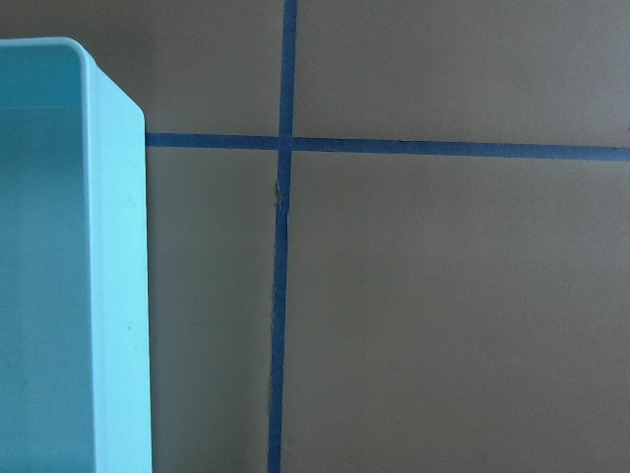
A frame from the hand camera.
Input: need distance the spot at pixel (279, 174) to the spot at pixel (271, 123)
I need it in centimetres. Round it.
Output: approx 4cm
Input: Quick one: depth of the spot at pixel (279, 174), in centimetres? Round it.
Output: About 34cm.
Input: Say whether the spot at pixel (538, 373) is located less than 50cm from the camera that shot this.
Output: Yep
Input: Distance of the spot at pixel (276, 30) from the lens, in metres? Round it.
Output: It's about 0.34m away.
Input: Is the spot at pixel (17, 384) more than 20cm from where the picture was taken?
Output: Yep
